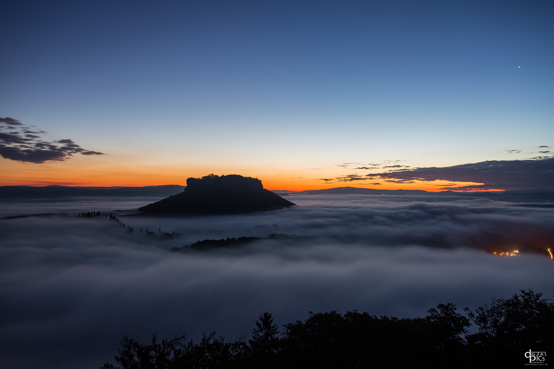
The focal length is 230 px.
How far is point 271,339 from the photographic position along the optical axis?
4494cm

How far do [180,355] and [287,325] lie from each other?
18.5 metres

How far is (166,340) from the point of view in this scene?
91.2ft

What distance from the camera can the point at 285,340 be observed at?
36.7m

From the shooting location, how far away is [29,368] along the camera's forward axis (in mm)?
76812

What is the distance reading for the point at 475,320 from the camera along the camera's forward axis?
30.7 metres

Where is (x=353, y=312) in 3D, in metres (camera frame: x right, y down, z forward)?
(13.61, 22.77, 41.28)

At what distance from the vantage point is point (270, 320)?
59719mm

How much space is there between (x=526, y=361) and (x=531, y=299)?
30.8ft

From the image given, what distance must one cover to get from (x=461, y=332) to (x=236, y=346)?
101ft

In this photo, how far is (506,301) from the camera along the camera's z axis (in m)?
31.3

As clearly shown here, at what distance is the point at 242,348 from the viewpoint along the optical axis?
35344 mm

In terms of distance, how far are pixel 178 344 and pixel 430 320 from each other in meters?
37.3

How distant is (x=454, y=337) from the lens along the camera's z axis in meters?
32.5

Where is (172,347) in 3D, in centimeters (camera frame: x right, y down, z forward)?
(-1296, 2031, 2884)

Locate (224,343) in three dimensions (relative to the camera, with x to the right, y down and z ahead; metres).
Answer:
(-7.72, 23.44, 34.09)
